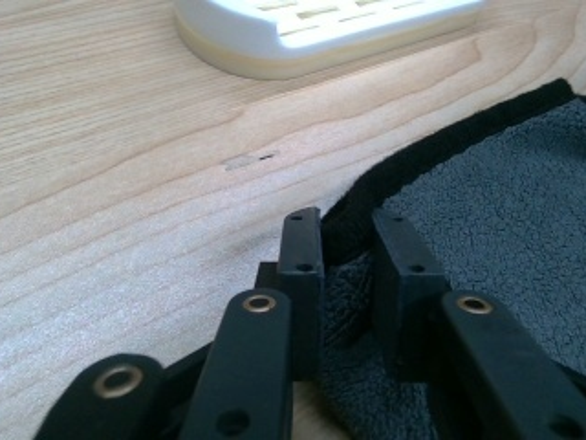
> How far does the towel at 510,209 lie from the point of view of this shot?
13.2 cm.
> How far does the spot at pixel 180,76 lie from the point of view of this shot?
14.7 cm.
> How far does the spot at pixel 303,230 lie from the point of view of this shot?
9.1 cm.
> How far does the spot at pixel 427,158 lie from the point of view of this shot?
13.4 cm.
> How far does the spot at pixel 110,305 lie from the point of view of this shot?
10.0 cm.
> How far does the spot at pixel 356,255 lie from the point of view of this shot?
9.5 cm.
